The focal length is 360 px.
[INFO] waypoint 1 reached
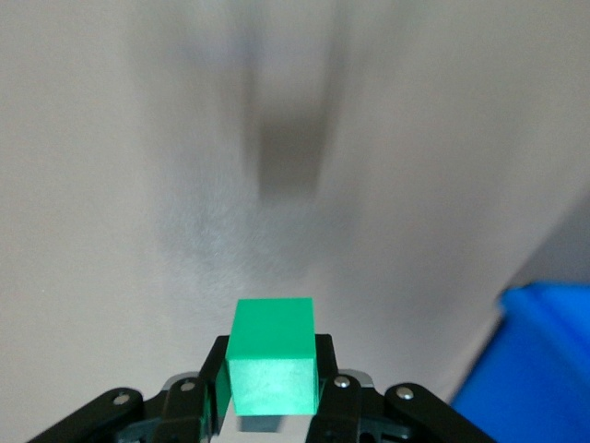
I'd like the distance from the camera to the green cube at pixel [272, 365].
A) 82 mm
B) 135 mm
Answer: B)
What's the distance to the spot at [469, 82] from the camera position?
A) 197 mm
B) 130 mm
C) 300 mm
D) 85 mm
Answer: A)
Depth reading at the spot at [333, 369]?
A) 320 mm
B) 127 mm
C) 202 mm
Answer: B)
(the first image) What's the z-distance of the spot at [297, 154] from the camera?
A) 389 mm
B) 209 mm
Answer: B)
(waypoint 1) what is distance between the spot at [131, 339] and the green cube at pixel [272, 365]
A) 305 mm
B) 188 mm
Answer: B)
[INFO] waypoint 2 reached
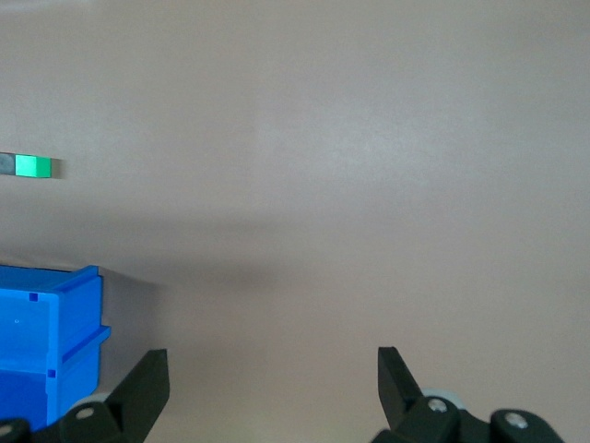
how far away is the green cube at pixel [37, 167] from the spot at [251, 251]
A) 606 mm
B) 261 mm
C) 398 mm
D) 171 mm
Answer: C)
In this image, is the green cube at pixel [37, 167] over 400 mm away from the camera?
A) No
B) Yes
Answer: B)
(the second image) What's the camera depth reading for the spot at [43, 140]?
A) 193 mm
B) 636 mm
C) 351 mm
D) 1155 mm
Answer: B)
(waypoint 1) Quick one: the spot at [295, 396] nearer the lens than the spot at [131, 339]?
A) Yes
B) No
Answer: A)
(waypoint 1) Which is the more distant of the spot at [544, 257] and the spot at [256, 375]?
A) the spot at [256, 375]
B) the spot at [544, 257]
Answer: B)
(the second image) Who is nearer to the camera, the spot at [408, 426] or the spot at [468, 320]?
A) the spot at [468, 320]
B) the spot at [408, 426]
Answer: B)
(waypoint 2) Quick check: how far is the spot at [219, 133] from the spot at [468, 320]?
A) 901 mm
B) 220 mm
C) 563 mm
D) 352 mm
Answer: C)
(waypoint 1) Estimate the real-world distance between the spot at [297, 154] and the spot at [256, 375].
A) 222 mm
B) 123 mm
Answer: B)
